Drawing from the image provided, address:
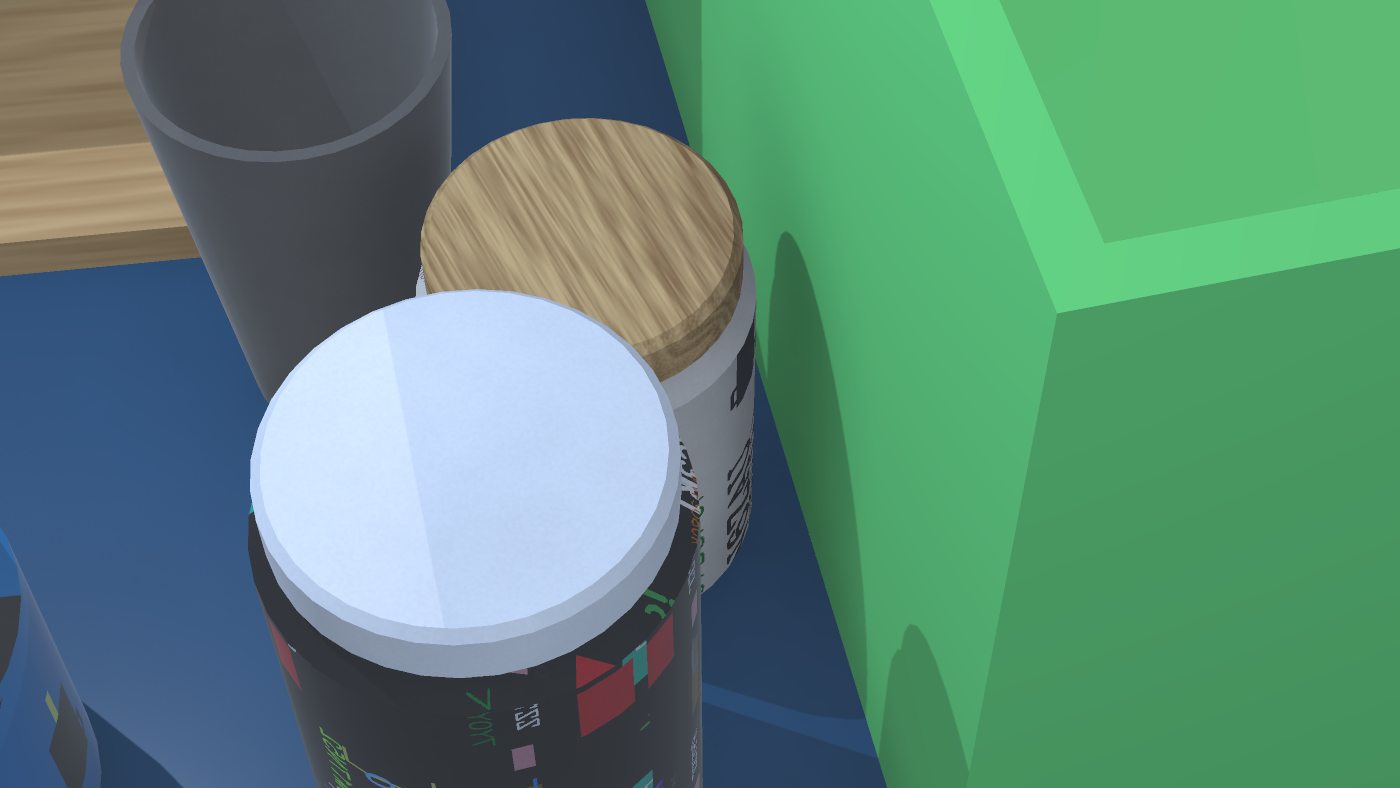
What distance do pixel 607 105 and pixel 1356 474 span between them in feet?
1.019

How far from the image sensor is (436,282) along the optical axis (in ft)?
1.558

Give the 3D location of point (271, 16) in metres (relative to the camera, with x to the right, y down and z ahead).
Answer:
(-0.098, -0.087, 0.538)

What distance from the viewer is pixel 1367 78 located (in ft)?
2.118

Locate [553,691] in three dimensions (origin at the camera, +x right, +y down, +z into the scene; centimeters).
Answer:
(-2.5, 5.1, 39.9)

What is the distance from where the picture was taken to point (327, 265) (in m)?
0.517

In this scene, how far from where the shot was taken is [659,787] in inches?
17.93

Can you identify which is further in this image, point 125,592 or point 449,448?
point 125,592

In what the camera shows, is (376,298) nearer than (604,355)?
No

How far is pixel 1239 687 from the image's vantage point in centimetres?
43.3

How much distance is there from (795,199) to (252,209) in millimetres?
115

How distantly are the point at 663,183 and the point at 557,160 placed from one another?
2.3cm

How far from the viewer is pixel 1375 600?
41.7 centimetres

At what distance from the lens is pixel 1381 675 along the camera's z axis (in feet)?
1.454

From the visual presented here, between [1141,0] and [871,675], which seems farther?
[1141,0]

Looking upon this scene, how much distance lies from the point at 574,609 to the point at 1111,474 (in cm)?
9.1

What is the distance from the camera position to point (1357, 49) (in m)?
0.652
